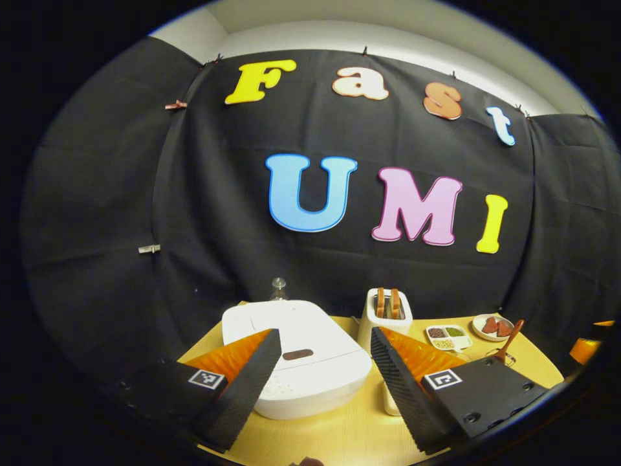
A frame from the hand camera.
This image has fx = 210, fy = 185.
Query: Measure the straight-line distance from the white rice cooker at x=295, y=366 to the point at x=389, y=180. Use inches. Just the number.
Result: 27.3
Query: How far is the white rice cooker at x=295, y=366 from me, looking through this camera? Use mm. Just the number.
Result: 255
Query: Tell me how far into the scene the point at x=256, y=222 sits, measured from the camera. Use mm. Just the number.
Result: 738
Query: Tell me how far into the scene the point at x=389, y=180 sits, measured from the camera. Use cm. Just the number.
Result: 68.6
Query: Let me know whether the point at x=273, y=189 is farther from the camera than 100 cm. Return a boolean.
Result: false
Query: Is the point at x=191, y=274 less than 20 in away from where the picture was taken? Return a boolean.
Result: false
